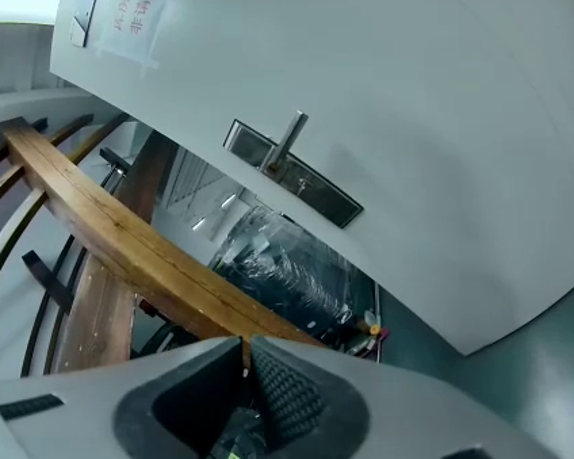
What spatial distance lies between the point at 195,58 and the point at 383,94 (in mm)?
394

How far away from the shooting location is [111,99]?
1.367ft

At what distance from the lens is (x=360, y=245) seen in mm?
513

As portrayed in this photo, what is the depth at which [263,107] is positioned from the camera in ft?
1.290

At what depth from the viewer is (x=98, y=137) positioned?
855 mm

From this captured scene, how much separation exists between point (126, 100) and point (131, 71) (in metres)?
0.089

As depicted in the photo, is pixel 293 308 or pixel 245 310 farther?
pixel 293 308

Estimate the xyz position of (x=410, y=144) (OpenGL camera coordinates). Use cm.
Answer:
(24.5, 16.4, -37.0)

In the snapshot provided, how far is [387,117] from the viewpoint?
0.356m

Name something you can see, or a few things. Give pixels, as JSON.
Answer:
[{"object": "key", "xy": [233, 452]}]

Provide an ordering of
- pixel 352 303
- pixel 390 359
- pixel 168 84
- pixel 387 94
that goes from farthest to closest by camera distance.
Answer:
1. pixel 352 303
2. pixel 390 359
3. pixel 168 84
4. pixel 387 94

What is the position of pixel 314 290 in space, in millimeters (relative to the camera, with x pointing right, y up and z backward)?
(161, -337, -1125)

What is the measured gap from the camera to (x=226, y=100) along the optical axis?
0.396 meters

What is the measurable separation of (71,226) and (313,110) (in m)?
0.835

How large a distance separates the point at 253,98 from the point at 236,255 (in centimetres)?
84.7

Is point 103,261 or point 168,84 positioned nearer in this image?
point 168,84

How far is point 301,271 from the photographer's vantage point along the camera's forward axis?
1.162 m

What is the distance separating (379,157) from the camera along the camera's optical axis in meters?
0.399
